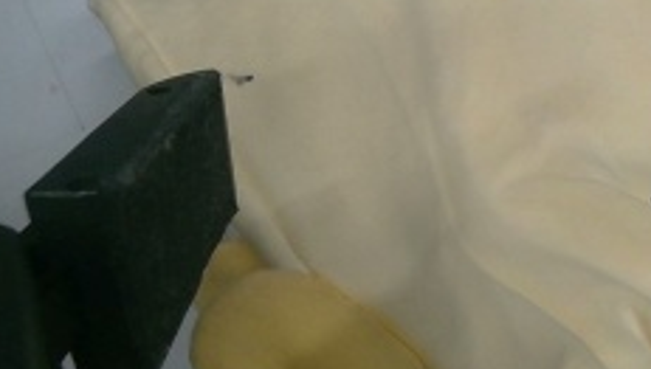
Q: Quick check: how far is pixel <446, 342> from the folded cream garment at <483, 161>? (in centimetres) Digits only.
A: 5.4
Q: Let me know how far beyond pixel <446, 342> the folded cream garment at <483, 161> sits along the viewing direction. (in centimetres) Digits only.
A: 3.6
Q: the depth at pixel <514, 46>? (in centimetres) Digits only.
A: 16.1
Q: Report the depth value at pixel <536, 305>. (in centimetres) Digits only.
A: 12.8
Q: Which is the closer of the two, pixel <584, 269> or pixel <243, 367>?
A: pixel <243, 367>
